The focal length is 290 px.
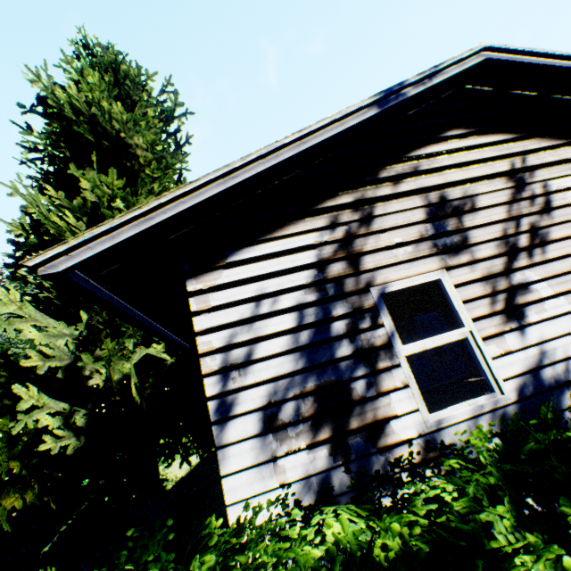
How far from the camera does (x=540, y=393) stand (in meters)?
3.14

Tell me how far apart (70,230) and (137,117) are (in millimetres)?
5910

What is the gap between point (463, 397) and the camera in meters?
8.89

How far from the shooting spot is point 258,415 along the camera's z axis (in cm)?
288

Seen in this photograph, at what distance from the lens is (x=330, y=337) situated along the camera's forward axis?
126 inches

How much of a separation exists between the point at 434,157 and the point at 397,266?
2013 mm

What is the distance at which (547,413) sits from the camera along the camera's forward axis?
7.35 ft

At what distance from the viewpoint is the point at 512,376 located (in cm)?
319

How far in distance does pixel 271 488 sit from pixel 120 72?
51.5 ft

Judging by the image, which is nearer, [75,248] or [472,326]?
[75,248]

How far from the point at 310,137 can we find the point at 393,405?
129 inches

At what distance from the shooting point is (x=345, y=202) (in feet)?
12.8

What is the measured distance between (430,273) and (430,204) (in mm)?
1078

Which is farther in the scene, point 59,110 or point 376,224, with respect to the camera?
point 59,110

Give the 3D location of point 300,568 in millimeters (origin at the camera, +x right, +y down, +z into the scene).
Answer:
(65, 1243, 1253)

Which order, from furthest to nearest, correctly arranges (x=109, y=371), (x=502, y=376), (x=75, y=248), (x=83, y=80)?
(x=83, y=80)
(x=109, y=371)
(x=502, y=376)
(x=75, y=248)

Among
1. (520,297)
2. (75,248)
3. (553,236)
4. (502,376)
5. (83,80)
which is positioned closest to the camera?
(75,248)

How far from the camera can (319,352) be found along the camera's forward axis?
314 centimetres

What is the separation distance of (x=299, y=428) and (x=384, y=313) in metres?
1.59

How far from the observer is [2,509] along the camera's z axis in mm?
5074

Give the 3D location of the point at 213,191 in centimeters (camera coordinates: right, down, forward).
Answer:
(-80, -105, 319)

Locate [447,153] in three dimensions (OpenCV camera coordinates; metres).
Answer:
(2.47, -2.02, 4.36)

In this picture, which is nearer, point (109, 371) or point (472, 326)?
point (472, 326)
